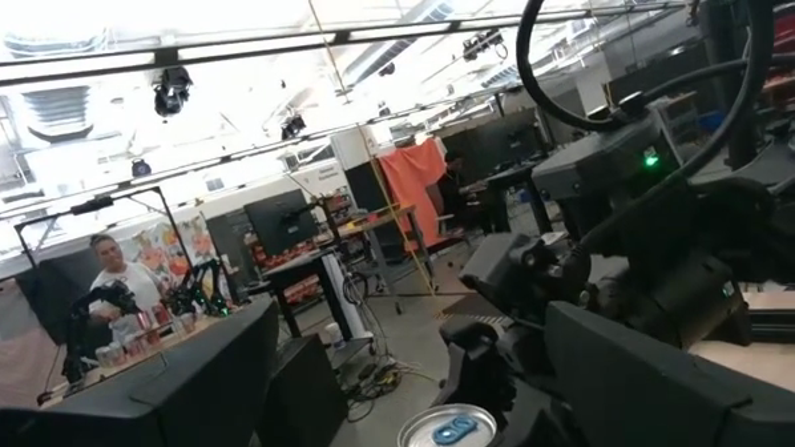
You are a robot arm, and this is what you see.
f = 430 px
Q1. Would lining up on the can at (447,434) mean heading right? Reply YES or NO.
A1. YES

Q2. Is the can at (447,434) beyond where the jaws end up after a 20 cm advance along their pointing direction? Reply YES or NO.
A2. NO

Q3. you need to point at the can at (447,434) - up or down in your camera picture?
A3. down

